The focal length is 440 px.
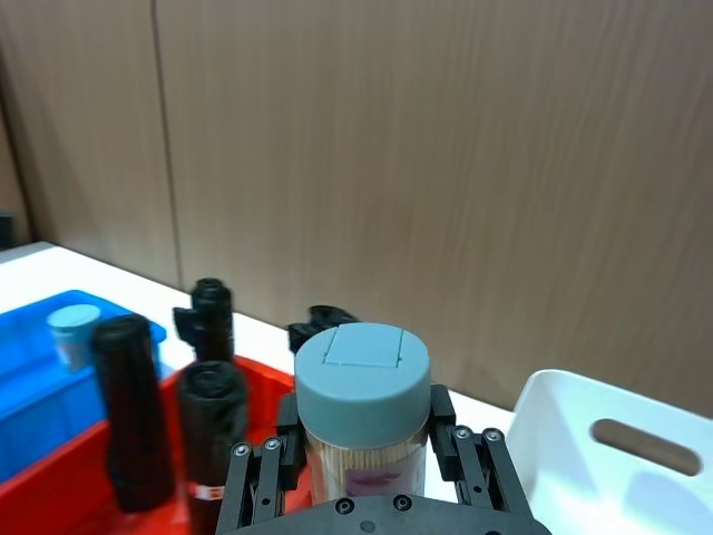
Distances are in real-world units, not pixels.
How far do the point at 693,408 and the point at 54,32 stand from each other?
0.948 meters

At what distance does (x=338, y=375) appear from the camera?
5.43 inches

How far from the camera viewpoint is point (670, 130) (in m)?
0.353

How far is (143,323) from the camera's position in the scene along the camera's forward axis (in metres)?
0.314

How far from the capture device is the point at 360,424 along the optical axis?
129mm

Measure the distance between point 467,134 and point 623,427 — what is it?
34.1 cm

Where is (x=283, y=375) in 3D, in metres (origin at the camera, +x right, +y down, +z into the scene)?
(-0.069, 0.103, 0.423)

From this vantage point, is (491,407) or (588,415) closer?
(588,415)

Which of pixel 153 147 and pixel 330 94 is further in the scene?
pixel 153 147

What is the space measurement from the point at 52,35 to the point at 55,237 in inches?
14.53

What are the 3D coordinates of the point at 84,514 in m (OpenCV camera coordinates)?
(-0.215, 0.195, 0.345)

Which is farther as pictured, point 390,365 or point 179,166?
point 179,166

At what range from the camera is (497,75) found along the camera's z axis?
1.310 feet

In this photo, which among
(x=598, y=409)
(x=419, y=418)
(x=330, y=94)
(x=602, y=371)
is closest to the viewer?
(x=419, y=418)

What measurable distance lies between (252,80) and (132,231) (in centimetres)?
35.9

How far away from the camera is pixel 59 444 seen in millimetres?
402

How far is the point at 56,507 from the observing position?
0.322 metres

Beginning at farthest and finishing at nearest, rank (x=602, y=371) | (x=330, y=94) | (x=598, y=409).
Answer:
(x=330, y=94) > (x=602, y=371) > (x=598, y=409)

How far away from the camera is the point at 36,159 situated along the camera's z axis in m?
0.786

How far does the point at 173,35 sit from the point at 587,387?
2.027 ft

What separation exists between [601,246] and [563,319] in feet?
0.272

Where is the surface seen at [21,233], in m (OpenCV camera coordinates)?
(-0.651, -0.068, 0.849)

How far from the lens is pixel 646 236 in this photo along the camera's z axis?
384 millimetres
